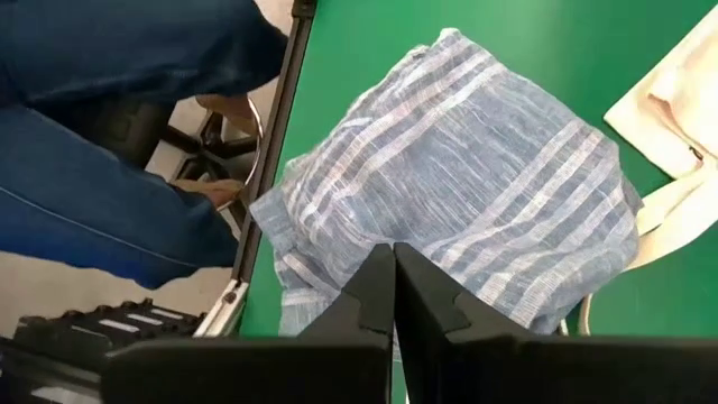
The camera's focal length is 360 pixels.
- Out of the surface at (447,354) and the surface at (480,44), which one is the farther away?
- The surface at (480,44), by depth.
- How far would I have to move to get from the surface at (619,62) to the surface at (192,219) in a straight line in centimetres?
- Around 58.8cm, point to point.
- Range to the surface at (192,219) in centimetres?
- That's 58.2cm.
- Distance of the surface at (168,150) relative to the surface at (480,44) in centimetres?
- Close to 108.0cm.
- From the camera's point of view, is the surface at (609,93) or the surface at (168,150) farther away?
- The surface at (168,150) is the more distant one.
